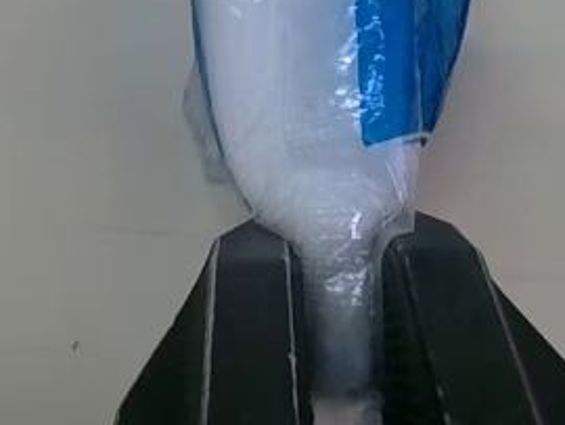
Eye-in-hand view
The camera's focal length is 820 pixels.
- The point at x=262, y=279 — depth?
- The camera is 3.1 inches from the point at x=262, y=279.
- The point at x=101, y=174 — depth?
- The camera is 4.4 inches from the point at x=101, y=174.
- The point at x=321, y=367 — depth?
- The camera is 3.4 inches from the point at x=321, y=367.
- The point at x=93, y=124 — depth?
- The camera is 4.4 inches from the point at x=93, y=124.
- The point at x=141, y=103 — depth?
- The camera is 4.5 inches from the point at x=141, y=103.
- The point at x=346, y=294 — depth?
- The camera is 3.4 inches from the point at x=346, y=294.
